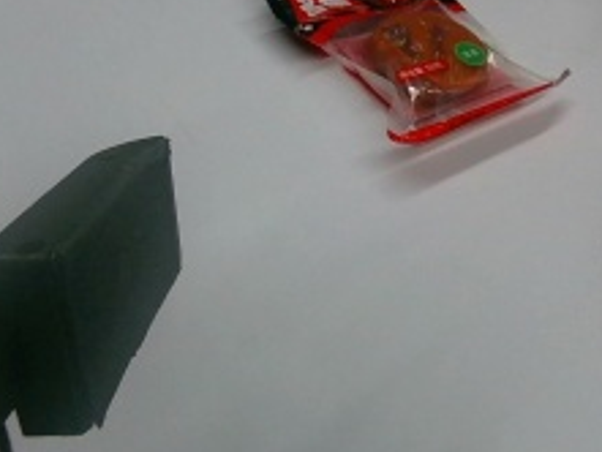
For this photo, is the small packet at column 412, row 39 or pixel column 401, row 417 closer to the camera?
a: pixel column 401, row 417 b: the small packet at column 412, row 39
a
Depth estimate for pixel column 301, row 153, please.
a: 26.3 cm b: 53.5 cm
a
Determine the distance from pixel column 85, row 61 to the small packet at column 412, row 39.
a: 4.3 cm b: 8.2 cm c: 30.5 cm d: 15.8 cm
d
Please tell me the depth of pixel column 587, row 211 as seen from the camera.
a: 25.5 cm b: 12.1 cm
a
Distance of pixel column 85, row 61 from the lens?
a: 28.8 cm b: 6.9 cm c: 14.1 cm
a
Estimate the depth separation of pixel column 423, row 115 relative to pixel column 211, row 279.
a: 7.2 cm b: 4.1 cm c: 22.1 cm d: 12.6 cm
b
